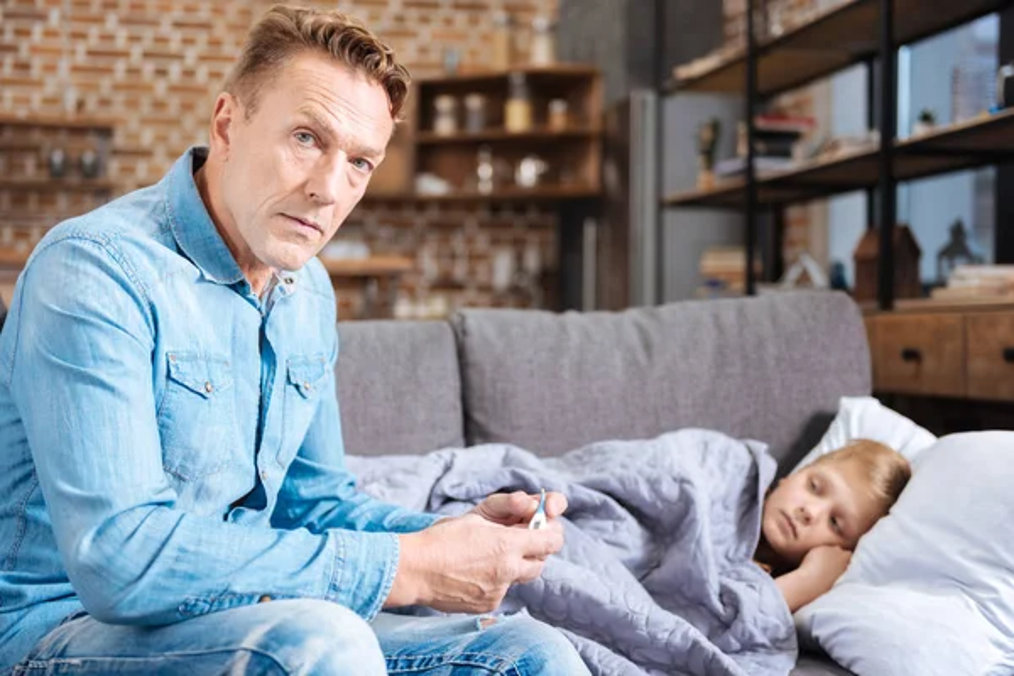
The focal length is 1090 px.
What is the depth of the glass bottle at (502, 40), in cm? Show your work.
Opposite edges: (503, 11), (502, 70)
Physical size ≈ 34.9 cm
Size in the image = √((503 - 502)² + (70 - 11)²) = 59 px
Distance from the camera = focal length · physical size / size in the image = 1090 · 34.9 / 59 = 644.8 cm
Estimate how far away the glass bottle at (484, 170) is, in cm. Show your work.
Opposite edges: (485, 145), (485, 195)
Physical size ≈ 28.9 cm
Size in the image = 195 - 145 = 50 px
Distance from the camera = focal length · physical size / size in the image = 1090 · 28.9 / 50 = 630.0 cm
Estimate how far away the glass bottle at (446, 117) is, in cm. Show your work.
Opposite edges: (445, 94), (445, 135)
Physical size ≈ 23.8 cm
Size in the image = 135 - 94 = 41 px
Distance from the camera = focal length · physical size / size in the image = 1090 · 23.8 / 41 = 632.7 cm
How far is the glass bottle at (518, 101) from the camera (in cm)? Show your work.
Opposite edges: (518, 71), (518, 132)
Physical size ≈ 34.7 cm
Size in the image = 132 - 71 = 61 px
Distance from the camera = focal length · physical size / size in the image = 1090 · 34.7 / 61 = 620.0 cm
